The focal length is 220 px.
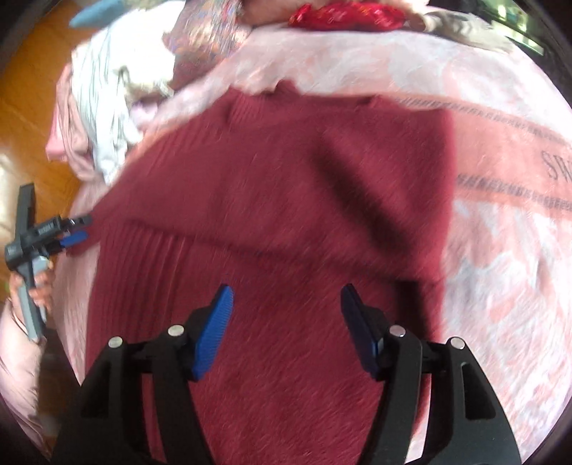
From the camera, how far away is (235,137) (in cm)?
24.7

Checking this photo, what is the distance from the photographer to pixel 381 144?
0.173m

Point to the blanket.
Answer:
[501, 250]

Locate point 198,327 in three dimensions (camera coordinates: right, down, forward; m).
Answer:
(-0.036, 0.038, 0.079)

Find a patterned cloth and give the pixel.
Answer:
(211,39)

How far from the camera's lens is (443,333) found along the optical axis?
4.65 inches

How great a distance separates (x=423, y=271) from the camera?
129mm

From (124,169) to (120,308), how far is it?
1.113 feet

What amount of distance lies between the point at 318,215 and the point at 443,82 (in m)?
0.271

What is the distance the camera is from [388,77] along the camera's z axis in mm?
219

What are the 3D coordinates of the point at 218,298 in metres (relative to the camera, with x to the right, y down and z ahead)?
(-0.034, 0.031, 0.101)

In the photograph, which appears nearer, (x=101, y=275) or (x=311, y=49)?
(x=101, y=275)

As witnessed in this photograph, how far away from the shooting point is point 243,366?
0.513 feet

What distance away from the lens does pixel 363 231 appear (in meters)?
0.155

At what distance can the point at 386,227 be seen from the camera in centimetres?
14.6

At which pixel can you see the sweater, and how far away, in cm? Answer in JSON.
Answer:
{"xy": [286, 200], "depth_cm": 19.1}

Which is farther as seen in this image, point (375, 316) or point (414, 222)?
point (414, 222)

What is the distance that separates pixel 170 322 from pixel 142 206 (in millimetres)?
181

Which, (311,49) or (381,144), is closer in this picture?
(381,144)

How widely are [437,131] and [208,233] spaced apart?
240mm
